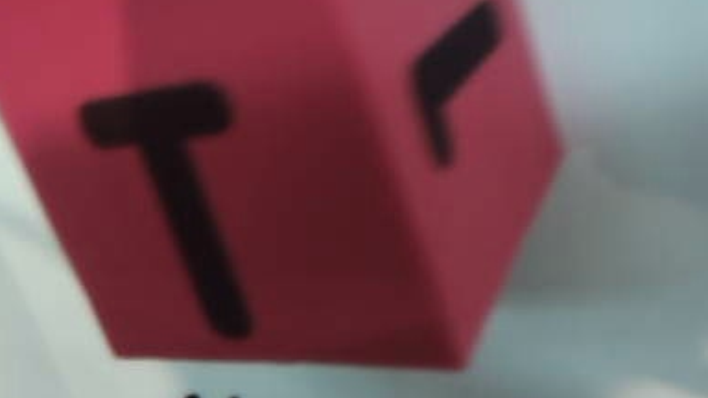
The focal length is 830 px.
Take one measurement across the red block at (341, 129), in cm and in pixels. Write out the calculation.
Actual size ≈ 6.6 cm
Endpoints: (54, 225), (534, 66)
Size in the image = √((534 − 54)² + (225 − 66)²) = 506 px
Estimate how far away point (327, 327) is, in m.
0.087
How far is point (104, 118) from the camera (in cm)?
9.0
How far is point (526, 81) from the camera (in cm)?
11.3
